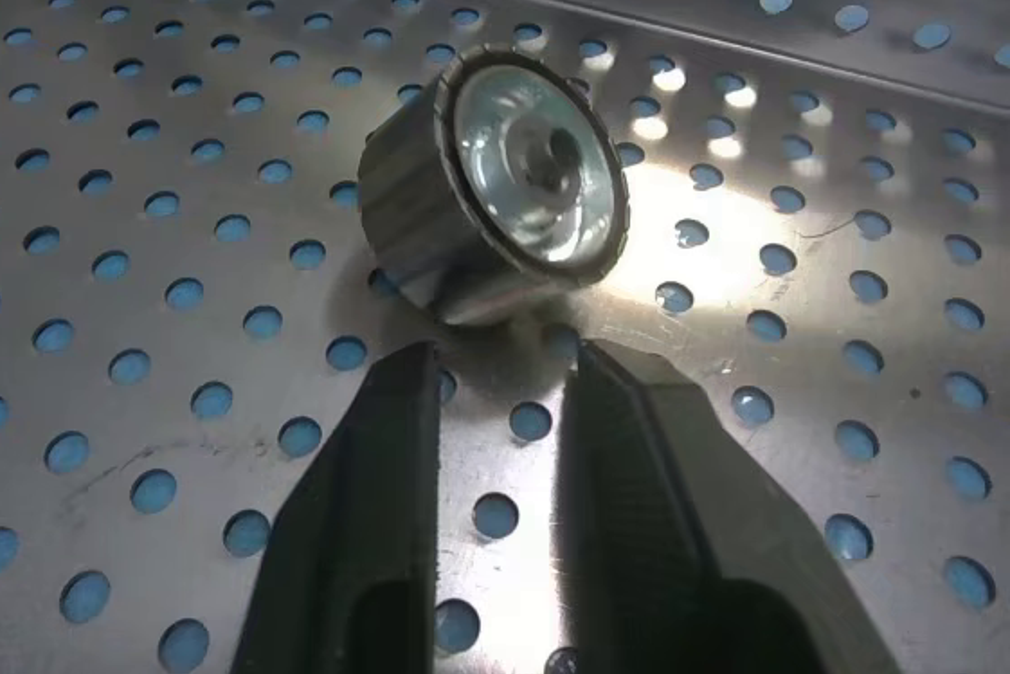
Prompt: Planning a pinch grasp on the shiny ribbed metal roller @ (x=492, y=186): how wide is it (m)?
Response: 0.040 m

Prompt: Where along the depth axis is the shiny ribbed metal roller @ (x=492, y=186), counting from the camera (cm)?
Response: 9.7 cm

